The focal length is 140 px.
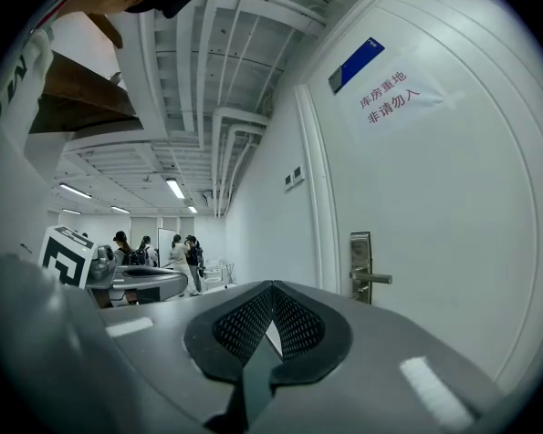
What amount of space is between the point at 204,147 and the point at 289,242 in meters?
1.754

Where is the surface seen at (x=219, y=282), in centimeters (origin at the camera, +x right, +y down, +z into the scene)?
(-113.4, 141.0, 274.1)

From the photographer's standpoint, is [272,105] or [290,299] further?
[272,105]

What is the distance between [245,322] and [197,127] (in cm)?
175.8

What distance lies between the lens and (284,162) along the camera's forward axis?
87.5 cm

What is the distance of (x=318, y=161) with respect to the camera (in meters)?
0.563

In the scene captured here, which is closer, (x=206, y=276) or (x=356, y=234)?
(x=356, y=234)

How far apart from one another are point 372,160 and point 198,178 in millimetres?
2788

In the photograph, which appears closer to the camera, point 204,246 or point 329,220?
point 329,220

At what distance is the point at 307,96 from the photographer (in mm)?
602

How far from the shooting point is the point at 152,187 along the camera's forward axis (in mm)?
2367

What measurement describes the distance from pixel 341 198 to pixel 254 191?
1207 mm

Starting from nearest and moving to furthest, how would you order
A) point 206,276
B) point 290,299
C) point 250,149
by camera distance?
point 290,299 < point 250,149 < point 206,276

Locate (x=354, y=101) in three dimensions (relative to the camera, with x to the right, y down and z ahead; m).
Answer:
(0.293, -0.416, 0.363)

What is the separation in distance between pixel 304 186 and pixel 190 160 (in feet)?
6.933

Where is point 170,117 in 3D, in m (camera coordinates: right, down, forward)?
(-1.173, -1.150, 1.189)

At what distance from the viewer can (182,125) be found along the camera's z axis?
1.293m

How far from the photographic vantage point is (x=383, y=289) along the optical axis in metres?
0.299

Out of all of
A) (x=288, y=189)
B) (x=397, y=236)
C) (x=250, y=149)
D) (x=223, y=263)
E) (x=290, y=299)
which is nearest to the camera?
(x=290, y=299)

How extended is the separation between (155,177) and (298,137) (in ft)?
8.759

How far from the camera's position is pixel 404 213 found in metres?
0.264

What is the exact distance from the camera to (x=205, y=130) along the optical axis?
56.41 inches

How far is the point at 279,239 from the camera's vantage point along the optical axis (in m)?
0.937
